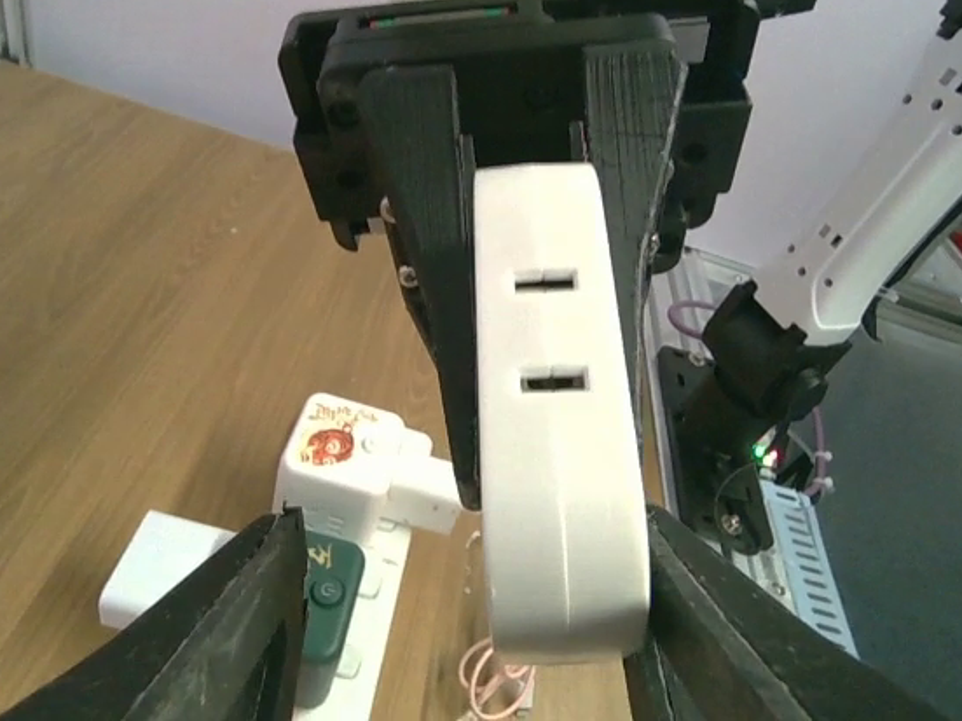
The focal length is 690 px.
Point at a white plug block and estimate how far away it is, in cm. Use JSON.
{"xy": [566, 545], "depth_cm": 7.3}
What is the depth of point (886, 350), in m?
0.782
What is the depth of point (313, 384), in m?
0.500
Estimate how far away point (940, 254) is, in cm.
103.6
